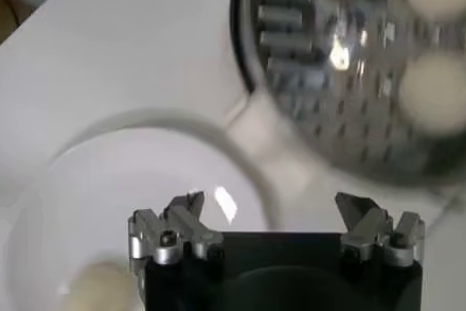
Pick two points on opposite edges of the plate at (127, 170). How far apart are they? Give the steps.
Real span ≈ 28.7 cm
Edges: (8, 248), (234, 163)
Span in pixels = √((234 - 8)² + (248 - 163)²) = 241 px
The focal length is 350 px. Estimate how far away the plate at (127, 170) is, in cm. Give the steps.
Distance = focal length × real span / span in pixels = 350 × 28.7 / 241 = 41.7 cm
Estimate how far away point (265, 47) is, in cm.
31.7
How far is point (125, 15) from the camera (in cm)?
43.2
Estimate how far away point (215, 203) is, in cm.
45.4
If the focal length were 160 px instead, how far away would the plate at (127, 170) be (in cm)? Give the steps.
Distance = focal length × real span / span in pixels = 160 × 28.7 / 241 = 19.1 cm
